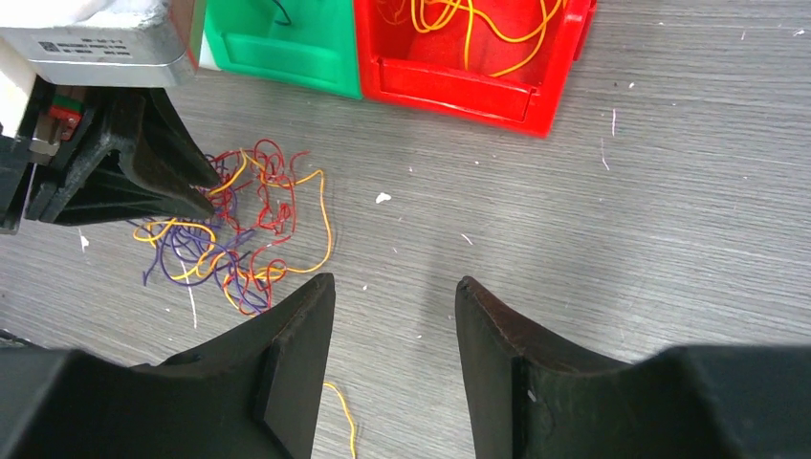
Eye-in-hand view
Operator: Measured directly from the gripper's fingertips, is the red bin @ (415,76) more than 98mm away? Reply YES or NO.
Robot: YES
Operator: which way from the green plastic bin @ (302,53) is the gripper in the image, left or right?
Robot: right
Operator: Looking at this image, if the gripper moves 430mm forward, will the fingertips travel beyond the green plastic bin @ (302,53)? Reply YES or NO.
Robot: YES
